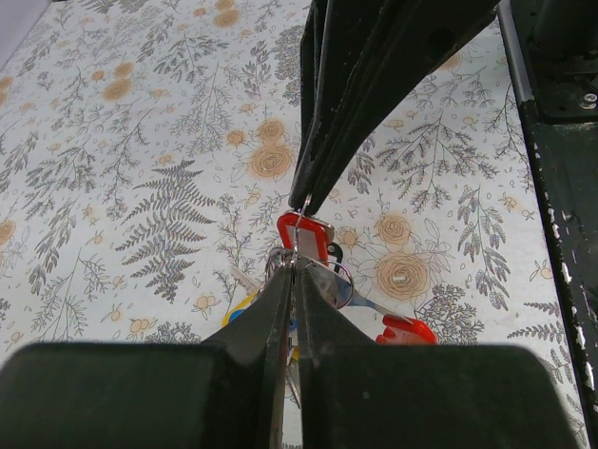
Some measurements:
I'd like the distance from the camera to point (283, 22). 0.489 m.
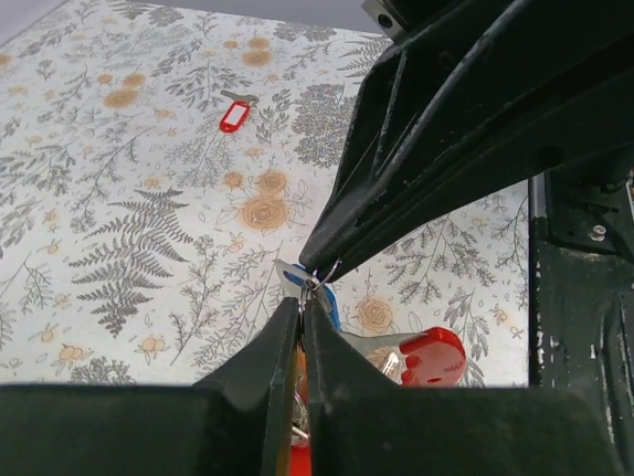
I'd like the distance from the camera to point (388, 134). 0.138 m.
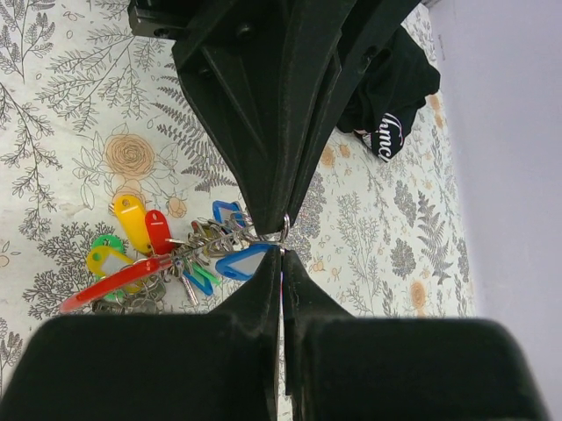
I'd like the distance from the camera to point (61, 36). 0.268 m.
